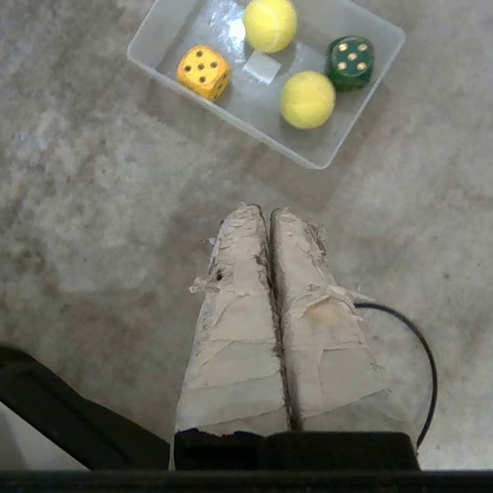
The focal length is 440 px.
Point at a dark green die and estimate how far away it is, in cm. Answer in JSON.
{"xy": [350, 50], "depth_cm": 50.4}
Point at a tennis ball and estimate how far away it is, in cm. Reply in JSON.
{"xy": [279, 19], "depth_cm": 50.4}
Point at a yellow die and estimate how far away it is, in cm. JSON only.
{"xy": [203, 67], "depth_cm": 51.6}
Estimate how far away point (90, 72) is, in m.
0.580
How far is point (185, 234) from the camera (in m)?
0.573
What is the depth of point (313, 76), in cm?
50.5
